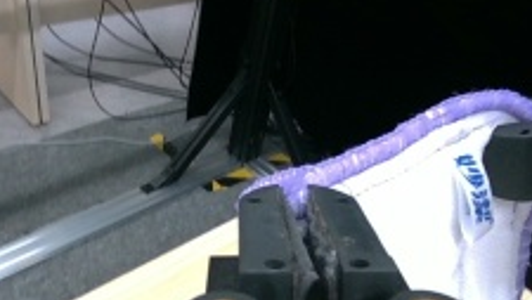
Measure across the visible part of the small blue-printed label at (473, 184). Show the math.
Real size ≈ 2.4 cm
Endpoints: (471, 154), (477, 236)
Apparent size = √((477 − 471)² + (236 − 154)²) = 82 px
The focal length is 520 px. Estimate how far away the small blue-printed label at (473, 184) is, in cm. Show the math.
Distance from the camera = focal length × real size ÷ apparent size = 520 × 2.4 ÷ 82 = 15.2 cm
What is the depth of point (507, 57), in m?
1.013
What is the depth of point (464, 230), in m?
0.140
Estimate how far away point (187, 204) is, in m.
1.458
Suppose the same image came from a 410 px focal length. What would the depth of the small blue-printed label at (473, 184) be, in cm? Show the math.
Distance from the camera = focal length × real size ÷ apparent size = 410 × 2.4 ÷ 82 = 12.0 cm
